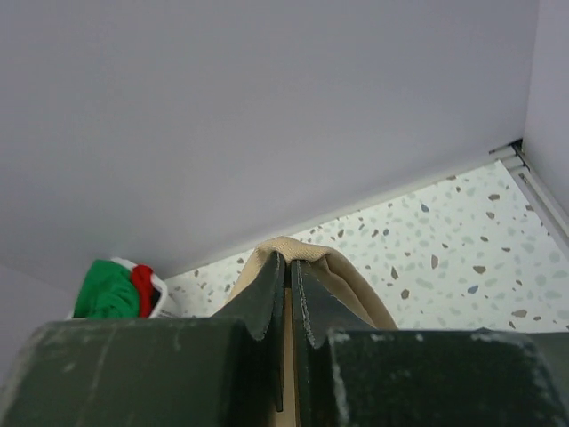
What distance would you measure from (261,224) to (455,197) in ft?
1.37

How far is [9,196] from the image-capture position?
2.151 feet

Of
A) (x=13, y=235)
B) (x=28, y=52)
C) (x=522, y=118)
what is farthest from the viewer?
(x=13, y=235)

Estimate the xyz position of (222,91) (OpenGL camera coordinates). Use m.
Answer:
(-0.106, 0.197, -0.536)

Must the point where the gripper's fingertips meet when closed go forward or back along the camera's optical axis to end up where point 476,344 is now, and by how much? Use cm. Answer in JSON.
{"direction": "back", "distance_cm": 11.7}

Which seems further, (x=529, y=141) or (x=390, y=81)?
(x=529, y=141)

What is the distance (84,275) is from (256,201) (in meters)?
0.54

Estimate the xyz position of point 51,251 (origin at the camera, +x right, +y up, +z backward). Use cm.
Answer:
(-56.6, -7.6, -81.4)

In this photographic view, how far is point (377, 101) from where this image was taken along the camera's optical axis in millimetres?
587

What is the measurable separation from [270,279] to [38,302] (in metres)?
1.05

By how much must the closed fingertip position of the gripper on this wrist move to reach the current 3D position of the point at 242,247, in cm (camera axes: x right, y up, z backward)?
(-11.8, -5.1, -69.9)

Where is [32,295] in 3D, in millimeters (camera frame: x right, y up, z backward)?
(-670, -198, -894)

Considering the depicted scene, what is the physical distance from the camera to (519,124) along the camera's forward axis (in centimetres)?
66.4

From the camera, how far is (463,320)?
1.845 feet

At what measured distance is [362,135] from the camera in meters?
0.64

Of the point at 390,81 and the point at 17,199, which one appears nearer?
the point at 390,81

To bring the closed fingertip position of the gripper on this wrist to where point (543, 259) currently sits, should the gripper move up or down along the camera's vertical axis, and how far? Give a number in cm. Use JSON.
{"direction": "down", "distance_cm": 4.7}

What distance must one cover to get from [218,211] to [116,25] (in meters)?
0.40

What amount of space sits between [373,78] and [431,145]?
0.21 metres

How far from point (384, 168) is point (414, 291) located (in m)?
0.25

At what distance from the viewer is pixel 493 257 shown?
0.59 meters

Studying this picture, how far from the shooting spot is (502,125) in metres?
0.66

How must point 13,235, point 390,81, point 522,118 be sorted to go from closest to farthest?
point 390,81
point 522,118
point 13,235

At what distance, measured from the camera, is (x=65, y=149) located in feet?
1.92

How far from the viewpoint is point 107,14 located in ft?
1.42

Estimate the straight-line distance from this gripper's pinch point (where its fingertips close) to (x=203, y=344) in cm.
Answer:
11.7
